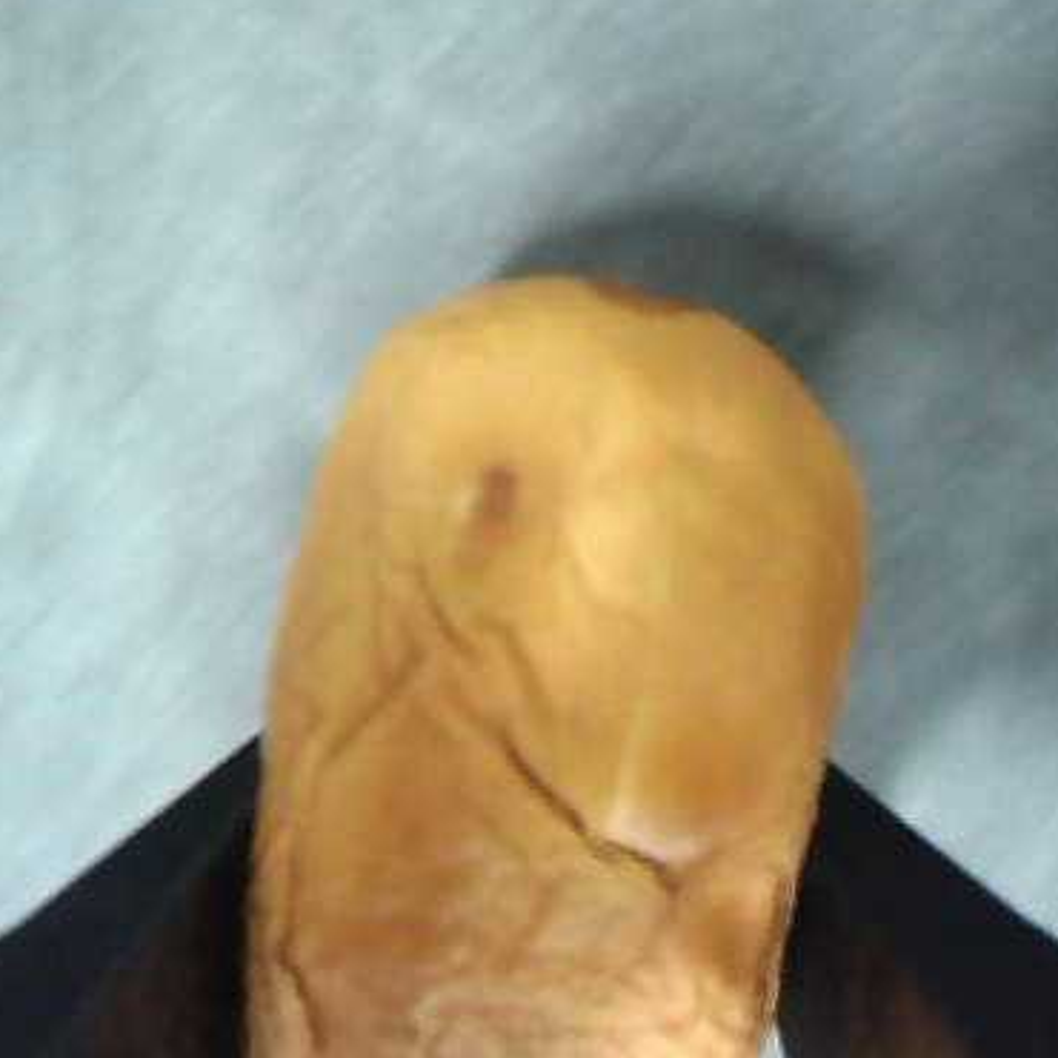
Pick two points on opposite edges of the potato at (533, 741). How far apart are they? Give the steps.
True span ≈ 4.3 cm
Opposite edges: (269, 686), (815, 800)
Apparent span = sqrt((815 - 269)^2 + (800 - 686)^2) = 558 px
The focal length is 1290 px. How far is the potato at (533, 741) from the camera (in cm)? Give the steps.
Distance = focal length * true span / apparent span = 1290 * 4.3 / 558 = 9.9 cm
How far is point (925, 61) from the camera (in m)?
0.118
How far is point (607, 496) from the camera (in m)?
0.092
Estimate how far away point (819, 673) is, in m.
0.095
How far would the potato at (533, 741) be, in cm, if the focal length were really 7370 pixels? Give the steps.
Distance = focal length * true span / apparent span = 7370 * 4.3 / 558 = 56.8 cm
